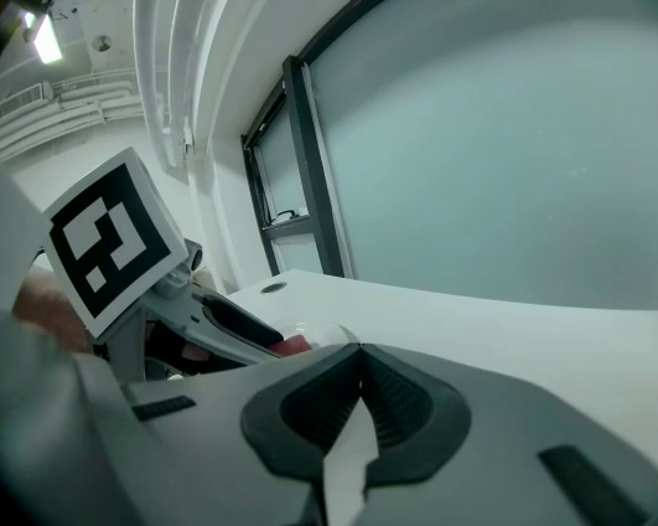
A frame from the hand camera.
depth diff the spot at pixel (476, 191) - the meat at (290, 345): 24 cm
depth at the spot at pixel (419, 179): 54 cm
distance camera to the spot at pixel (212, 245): 198 cm
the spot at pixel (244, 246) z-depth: 157 cm
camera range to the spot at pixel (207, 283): 216 cm
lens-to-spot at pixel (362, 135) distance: 65 cm
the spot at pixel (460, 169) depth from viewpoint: 43 cm
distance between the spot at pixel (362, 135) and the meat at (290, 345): 77 cm
